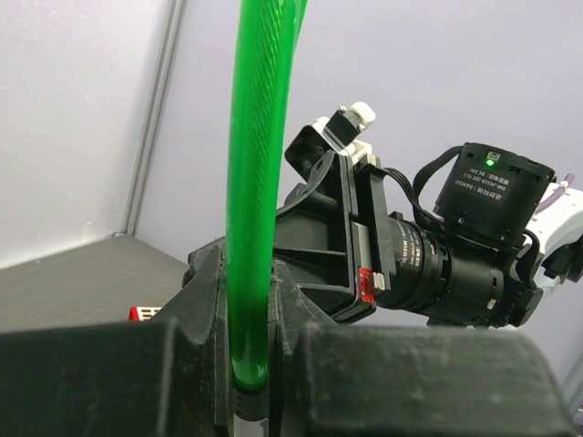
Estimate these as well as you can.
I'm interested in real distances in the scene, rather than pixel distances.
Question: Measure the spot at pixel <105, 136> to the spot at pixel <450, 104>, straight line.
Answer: 70.7 centimeters.

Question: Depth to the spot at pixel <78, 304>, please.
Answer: 66.0 centimeters.

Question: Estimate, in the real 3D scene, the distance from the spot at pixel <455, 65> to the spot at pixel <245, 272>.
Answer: 76.0 centimeters.

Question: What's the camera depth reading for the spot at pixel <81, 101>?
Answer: 74.4 centimeters.

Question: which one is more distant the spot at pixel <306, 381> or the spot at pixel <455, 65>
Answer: The spot at pixel <455, 65>.

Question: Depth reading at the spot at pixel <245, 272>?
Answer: 9.8 centimeters.

